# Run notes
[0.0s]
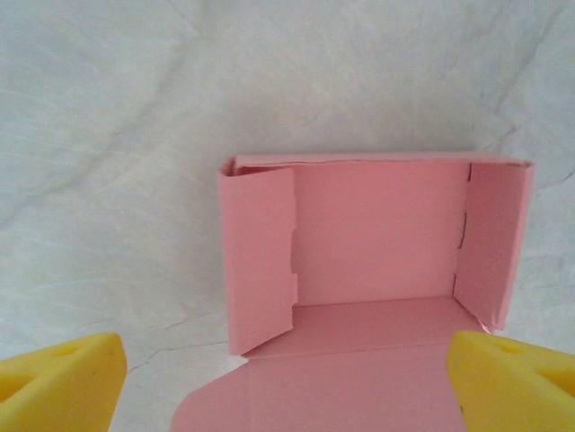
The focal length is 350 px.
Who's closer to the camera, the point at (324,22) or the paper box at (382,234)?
The point at (324,22)
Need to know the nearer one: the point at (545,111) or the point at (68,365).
The point at (68,365)
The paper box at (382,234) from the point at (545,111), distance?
0.124 m
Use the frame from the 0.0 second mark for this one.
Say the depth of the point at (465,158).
0.198 m
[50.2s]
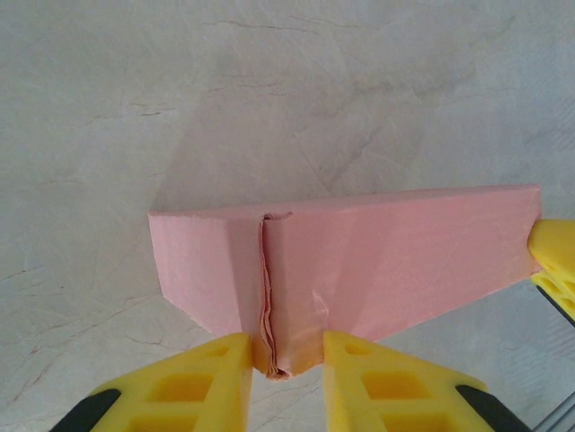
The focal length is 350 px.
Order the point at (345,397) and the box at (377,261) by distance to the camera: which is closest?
The point at (345,397)
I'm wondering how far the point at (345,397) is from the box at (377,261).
0.049 m
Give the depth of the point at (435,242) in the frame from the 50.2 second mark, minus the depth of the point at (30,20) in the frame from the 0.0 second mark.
-0.052 m
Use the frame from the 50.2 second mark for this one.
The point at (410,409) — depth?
0.057 m
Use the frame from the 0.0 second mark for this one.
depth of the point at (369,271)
0.231 m
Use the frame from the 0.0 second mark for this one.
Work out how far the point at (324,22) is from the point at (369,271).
0.149 m
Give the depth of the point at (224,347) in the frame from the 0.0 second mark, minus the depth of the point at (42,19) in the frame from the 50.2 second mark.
0.098 m
